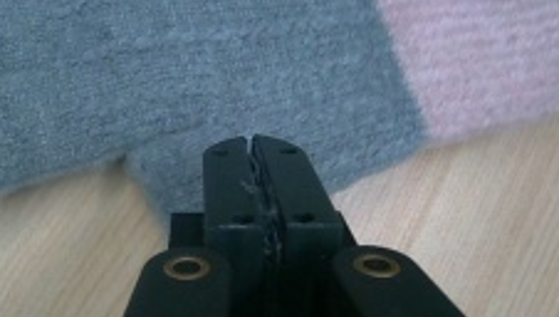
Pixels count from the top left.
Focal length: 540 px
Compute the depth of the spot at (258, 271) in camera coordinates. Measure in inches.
around 3.2in
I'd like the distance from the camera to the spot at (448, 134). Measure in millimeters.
around 148mm
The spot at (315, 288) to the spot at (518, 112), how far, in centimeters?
around 10.0cm
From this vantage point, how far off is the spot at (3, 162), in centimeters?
around 11.1cm
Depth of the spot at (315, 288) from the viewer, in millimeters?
around 83mm
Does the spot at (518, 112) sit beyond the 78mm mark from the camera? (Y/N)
Y
